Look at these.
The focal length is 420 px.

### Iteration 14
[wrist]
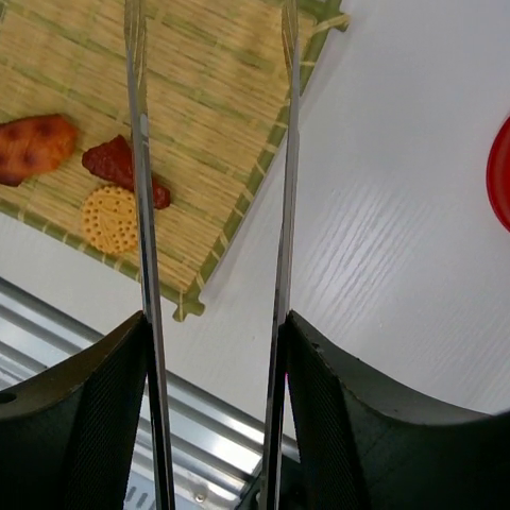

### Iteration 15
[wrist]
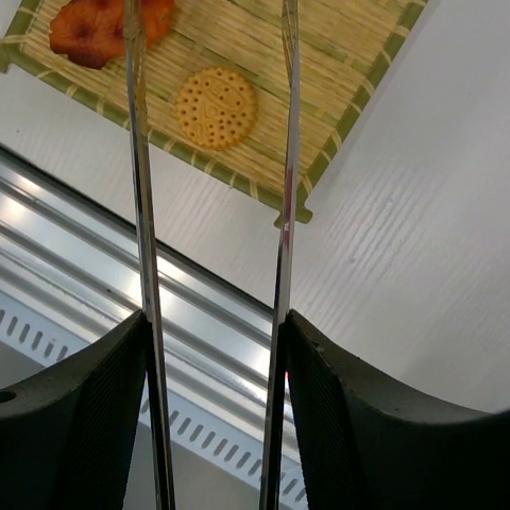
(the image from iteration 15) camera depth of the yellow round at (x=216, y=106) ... 24.7 cm
